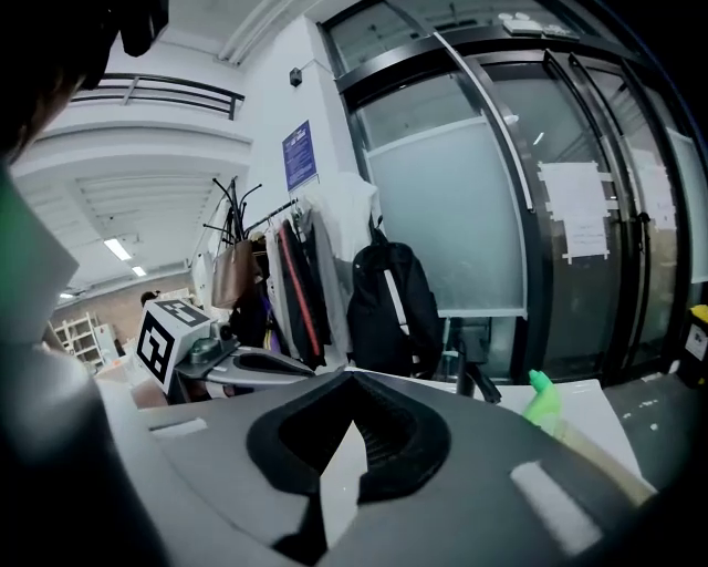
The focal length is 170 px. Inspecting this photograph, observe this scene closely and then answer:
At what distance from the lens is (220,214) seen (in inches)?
32.06

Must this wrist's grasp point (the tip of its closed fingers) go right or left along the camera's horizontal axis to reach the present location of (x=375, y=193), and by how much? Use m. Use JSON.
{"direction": "right", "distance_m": 0.094}

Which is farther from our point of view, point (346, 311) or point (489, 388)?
point (346, 311)

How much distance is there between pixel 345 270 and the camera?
73.9cm

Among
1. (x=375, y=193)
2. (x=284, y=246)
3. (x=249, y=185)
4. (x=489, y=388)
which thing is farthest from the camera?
(x=249, y=185)

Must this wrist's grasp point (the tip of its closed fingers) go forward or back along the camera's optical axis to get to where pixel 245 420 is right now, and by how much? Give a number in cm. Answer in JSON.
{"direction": "back", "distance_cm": 6.3}

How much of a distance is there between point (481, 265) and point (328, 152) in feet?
3.79

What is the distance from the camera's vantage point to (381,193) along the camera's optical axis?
1099mm

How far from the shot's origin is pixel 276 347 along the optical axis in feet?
2.47

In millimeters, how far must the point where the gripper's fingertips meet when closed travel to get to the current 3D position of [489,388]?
260

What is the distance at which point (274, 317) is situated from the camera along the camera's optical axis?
2.685ft

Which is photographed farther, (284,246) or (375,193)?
(284,246)

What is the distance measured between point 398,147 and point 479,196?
63.8 centimetres

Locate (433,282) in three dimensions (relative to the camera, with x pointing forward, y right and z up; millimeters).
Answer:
(1062, 522, 31)

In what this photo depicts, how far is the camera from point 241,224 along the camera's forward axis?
0.78 meters

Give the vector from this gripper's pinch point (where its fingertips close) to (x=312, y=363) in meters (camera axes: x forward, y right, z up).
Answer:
(0.651, -0.199, -0.315)

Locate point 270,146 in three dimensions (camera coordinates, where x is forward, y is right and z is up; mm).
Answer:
(1111, -735, 1225)

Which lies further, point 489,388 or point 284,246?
point 284,246

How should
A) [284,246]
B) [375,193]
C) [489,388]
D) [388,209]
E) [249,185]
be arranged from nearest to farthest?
[489,388] → [375,193] → [284,246] → [388,209] → [249,185]

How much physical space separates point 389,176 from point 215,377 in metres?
1.31

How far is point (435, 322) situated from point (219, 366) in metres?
0.57

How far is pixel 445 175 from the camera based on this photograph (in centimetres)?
85.8

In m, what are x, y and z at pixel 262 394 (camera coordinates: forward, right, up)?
(0.066, -0.044, -0.051)

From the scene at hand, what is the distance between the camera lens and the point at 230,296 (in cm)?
65.0

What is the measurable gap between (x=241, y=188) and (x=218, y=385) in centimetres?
217.2

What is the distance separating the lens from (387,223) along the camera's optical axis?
1128mm

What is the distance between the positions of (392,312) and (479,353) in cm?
37.1
